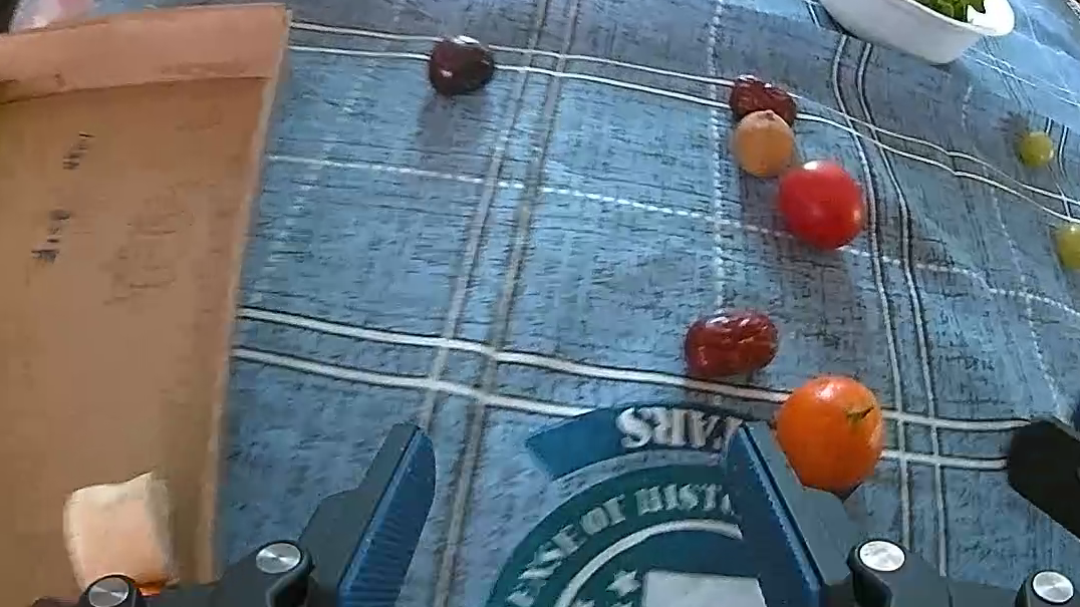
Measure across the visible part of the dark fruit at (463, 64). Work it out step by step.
True size ≈ 2.8 cm
Opposite edges: (427, 71), (494, 60)
Size in the image = √((494 - 427)² + (71 - 60)²) = 68 px
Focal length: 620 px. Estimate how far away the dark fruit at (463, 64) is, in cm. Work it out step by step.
Depth = focal length × true size / size in the image = 620 × 2.8 / 68 = 25.5 cm
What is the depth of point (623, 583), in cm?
15.3
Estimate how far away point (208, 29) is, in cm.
21.7
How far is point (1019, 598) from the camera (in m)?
0.062
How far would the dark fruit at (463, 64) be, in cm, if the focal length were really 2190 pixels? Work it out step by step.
Depth = focal length × true size / size in the image = 2190 × 2.8 / 68 = 90.2 cm
